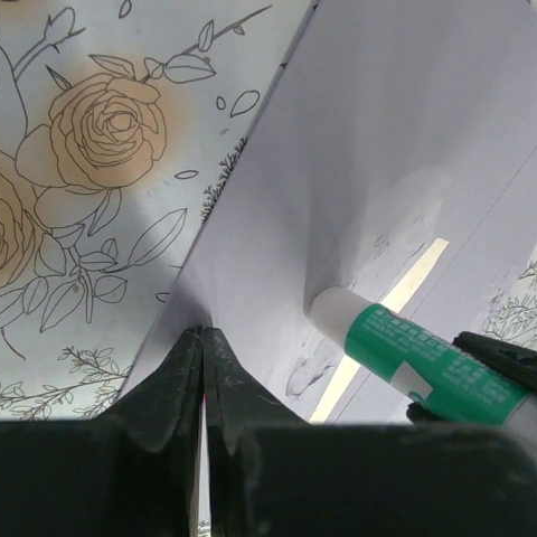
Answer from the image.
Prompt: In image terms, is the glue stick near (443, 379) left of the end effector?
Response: No.

